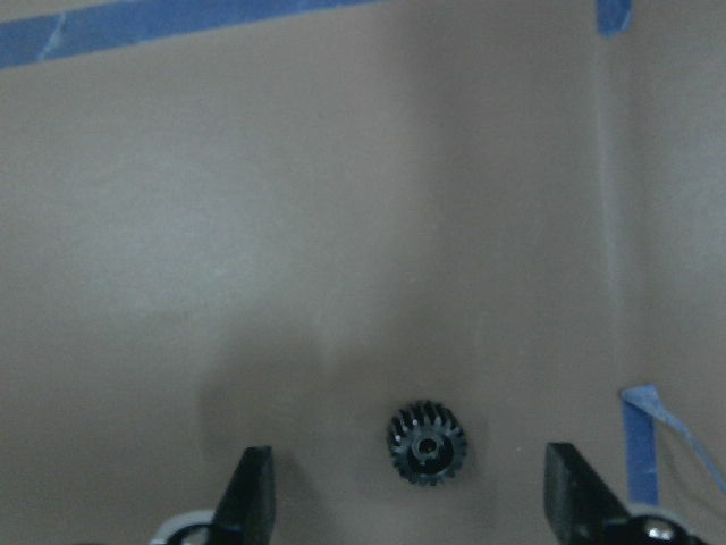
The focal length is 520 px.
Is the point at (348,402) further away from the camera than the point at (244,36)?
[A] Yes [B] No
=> A
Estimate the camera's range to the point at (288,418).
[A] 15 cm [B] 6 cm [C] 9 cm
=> A
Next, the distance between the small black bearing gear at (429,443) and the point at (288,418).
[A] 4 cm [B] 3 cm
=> A
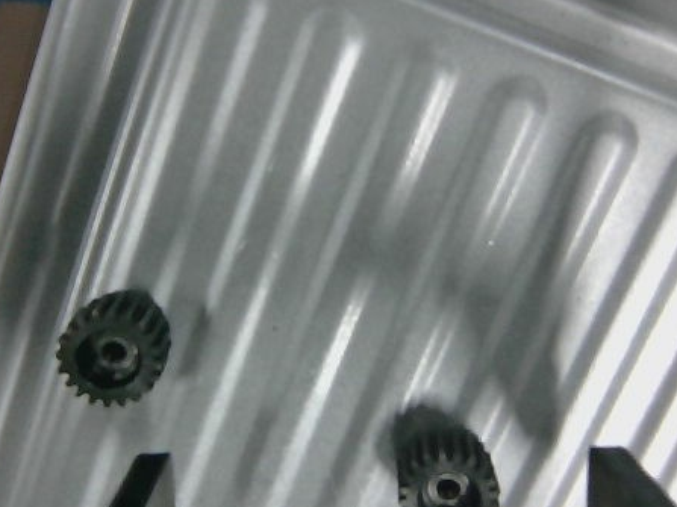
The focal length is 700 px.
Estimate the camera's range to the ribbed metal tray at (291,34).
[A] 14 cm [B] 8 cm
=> A
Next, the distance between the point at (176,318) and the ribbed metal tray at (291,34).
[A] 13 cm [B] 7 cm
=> B
